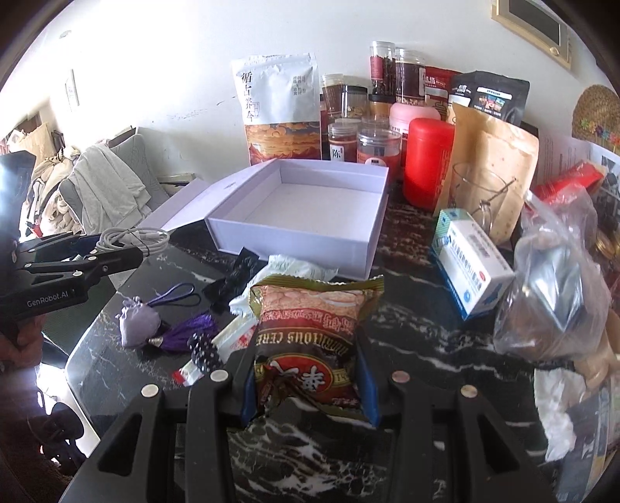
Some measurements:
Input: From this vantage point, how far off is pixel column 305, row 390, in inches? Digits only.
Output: 3.5
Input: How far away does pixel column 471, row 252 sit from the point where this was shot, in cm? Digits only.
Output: 20.8
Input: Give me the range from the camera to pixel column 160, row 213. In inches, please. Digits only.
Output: 18.6
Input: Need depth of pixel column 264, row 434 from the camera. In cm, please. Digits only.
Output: 17.2
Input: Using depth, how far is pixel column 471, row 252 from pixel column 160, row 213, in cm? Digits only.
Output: 59.5
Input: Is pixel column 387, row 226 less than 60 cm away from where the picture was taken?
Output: Yes.
